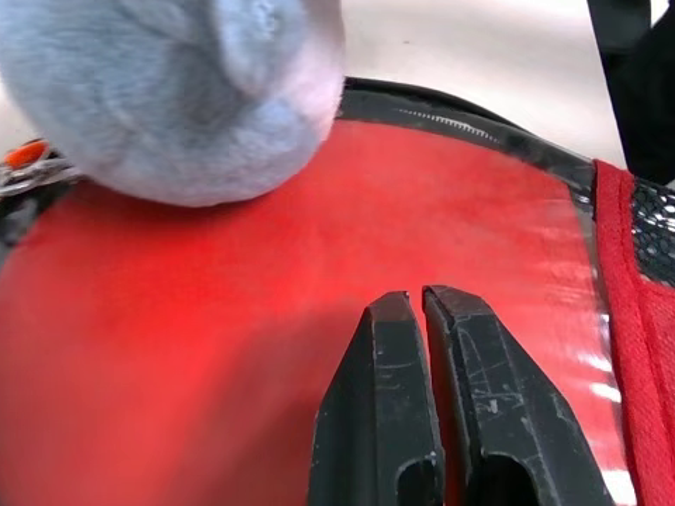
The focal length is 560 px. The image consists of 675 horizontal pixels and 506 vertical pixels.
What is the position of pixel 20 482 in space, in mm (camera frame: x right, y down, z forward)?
(-56, 41, 99)

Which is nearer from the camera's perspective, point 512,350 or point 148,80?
point 512,350

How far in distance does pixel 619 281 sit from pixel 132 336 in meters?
0.118

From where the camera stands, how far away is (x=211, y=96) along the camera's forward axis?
0.114m

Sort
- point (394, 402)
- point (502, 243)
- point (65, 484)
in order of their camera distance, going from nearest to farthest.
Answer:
point (394, 402), point (65, 484), point (502, 243)

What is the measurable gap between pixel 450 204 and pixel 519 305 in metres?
0.036

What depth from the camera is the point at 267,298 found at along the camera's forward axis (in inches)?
4.89

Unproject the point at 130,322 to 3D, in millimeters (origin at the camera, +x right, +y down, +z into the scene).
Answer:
(-44, 15, 120)

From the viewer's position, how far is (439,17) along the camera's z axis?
26.5 cm

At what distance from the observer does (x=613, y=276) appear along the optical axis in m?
0.139

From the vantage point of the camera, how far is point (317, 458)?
0.204ft

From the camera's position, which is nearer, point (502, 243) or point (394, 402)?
point (394, 402)

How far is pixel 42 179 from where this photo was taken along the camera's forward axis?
0.461 feet

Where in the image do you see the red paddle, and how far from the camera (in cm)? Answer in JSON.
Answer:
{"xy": [194, 356], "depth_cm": 11.6}

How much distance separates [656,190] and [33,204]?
170 mm

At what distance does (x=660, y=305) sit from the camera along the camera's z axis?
0.443 feet

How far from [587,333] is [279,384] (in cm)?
6.9

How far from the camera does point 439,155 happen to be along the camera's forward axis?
16.4 cm
